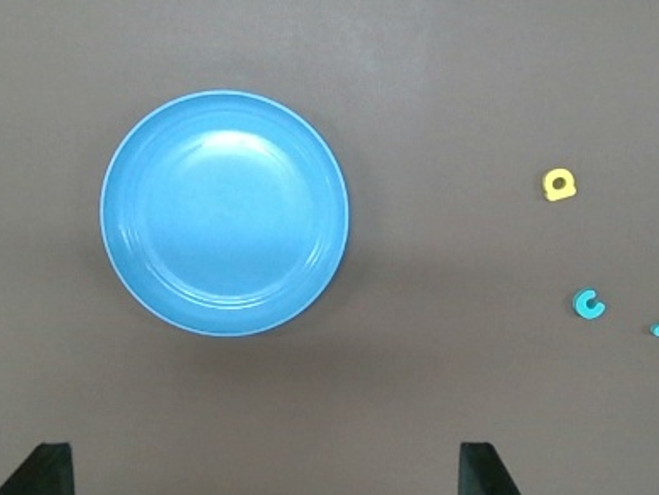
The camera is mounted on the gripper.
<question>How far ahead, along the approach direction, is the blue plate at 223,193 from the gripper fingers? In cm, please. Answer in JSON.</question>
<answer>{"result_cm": 37.8}</answer>
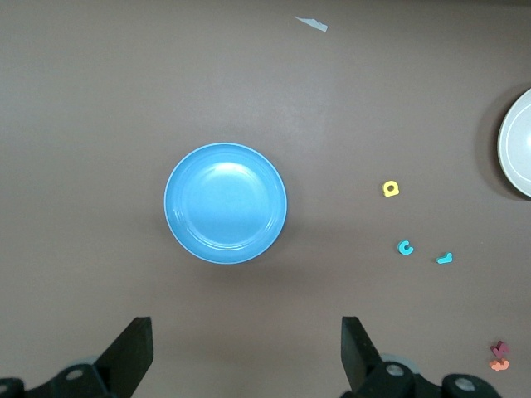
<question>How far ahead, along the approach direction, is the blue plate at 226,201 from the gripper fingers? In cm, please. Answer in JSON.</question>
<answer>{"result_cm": 37.5}</answer>
